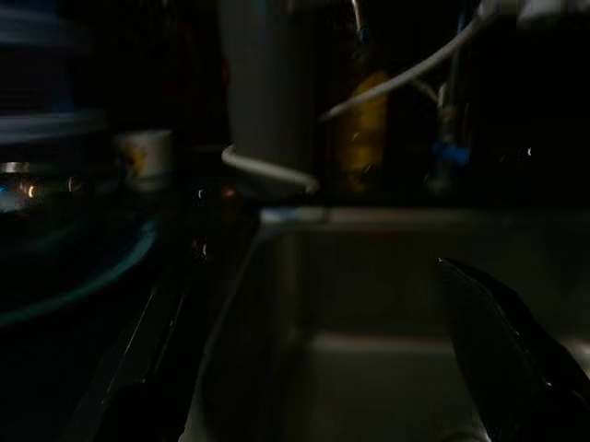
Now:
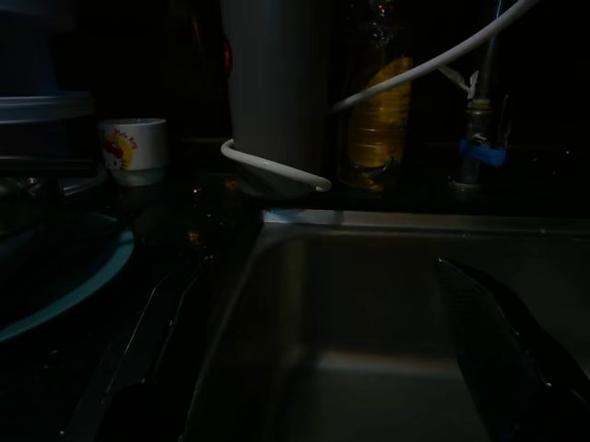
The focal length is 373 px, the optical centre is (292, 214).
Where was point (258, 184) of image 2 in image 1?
[255, 186]
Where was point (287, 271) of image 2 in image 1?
[282, 261]
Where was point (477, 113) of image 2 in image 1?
[446, 119]
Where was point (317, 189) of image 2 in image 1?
[307, 190]
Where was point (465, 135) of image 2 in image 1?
[436, 138]
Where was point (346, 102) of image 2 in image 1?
[331, 112]
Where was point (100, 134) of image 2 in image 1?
[113, 146]
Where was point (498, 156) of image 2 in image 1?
[464, 155]
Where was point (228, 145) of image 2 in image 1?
[228, 151]
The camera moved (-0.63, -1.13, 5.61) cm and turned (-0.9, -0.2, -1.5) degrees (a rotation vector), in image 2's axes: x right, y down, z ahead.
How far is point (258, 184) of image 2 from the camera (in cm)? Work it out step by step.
Match in image 1: (255, 186)
Lens distortion: small
With the camera's turn undone = (255, 186) rotated by (0.9, 0.2, 1.5) degrees = (257, 179)
Disparity in y = 179 - 184 = -5 px, too small to triangulate
Depth ≈ 43.1 cm
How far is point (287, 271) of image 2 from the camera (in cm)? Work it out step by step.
Match in image 1: (282, 261)
Lens distortion: small
With the camera's turn undone = (282, 261) rotated by (0.9, 0.2, 1.5) degrees = (282, 255)
Disparity in y = 255 - 271 = -16 px
Pixels from centre = 255 - 214 = 41 px
Depth = (focal length × move down - pixels from centre × move ahead) / disparity = (373 × (-1.13) - 41 × 5.61) / (-16) = (-421.49 - 230.01) / (-16) = -651.5 / (-16) = 40.7 cm
